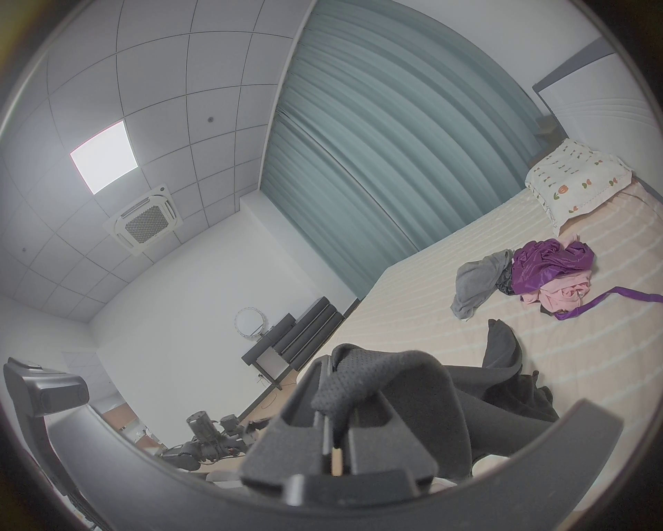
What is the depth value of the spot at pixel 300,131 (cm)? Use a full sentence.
In camera coordinates, the spot at pixel 300,131 has a depth of 189 cm.

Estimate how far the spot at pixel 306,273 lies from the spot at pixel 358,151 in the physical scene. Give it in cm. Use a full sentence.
The distance from the spot at pixel 358,151 to the spot at pixel 306,273 is 206 cm.

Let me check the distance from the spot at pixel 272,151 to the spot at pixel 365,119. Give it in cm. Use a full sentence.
The 3D distance between the spot at pixel 272,151 and the spot at pixel 365,119 comes to 165 cm.

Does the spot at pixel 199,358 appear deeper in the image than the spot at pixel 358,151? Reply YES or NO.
YES

